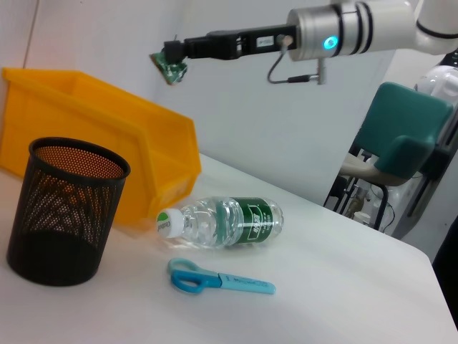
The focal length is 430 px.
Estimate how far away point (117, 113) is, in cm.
60.3
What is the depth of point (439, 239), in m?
1.924
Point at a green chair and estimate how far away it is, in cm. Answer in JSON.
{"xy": [401, 147], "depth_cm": 133.1}
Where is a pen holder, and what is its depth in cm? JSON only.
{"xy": [61, 208], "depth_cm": 34.7}
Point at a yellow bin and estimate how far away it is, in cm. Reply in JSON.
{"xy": [108, 137], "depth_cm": 46.7}
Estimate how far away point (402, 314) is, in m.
0.537
